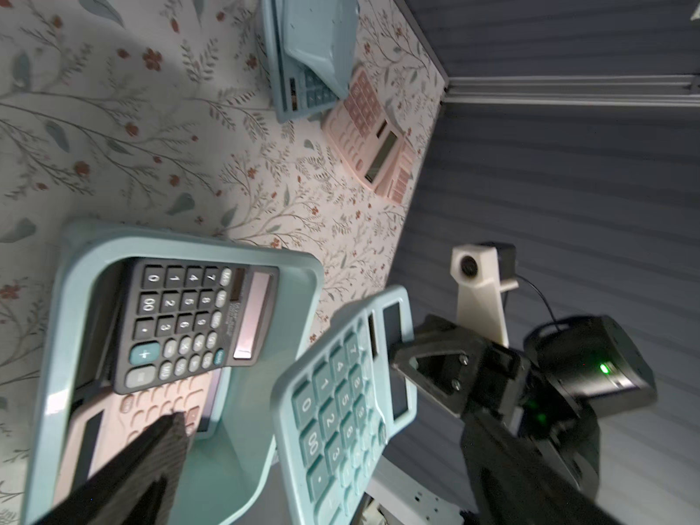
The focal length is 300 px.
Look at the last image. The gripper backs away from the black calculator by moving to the right.
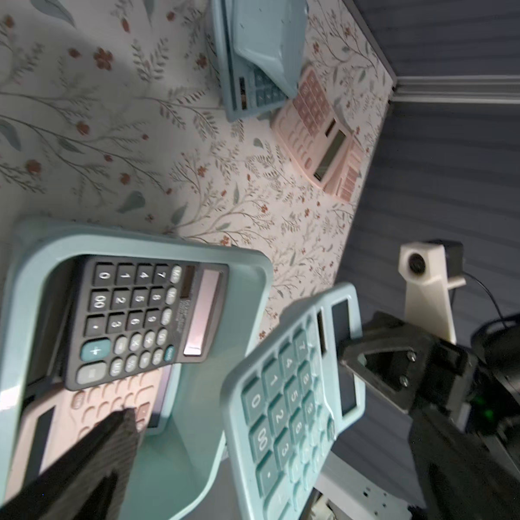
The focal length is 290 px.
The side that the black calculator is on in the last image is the left.
